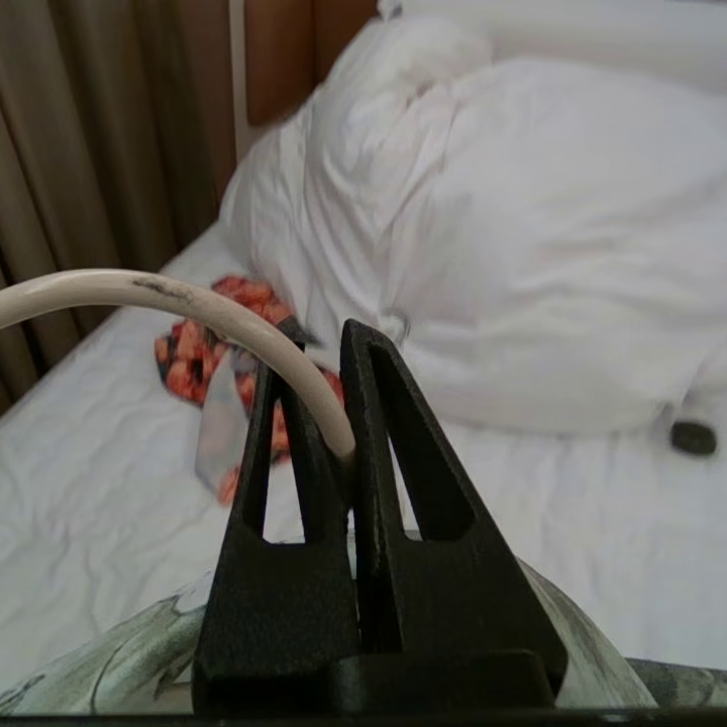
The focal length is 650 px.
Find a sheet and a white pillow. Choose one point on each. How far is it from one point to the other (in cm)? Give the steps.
Sheet: at (63, 526), depth ≈ 91.5 cm
White pillow: at (620, 235), depth ≈ 88.6 cm
Gap across the image ≈ 87.4 cm
Depth gap = 91.5 - 88.6 = 2.9 cm
Total distance = √(gap across the image² + depth gap²) = √(87.4² + 2.9²) = 87.4 cm
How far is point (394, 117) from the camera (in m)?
1.02
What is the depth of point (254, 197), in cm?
128.5
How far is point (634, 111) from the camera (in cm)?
95.1
